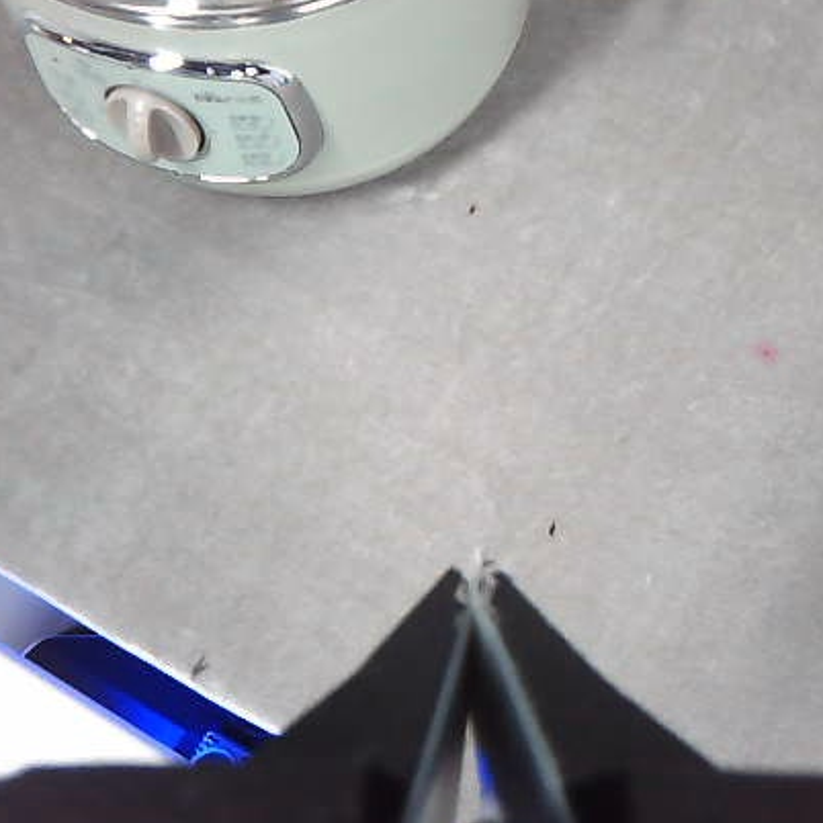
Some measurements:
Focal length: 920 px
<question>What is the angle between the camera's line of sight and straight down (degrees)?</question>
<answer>17°</answer>
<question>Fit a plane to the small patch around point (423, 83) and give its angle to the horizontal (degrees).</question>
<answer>87°</answer>
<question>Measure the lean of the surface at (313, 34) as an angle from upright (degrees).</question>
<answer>9°</answer>
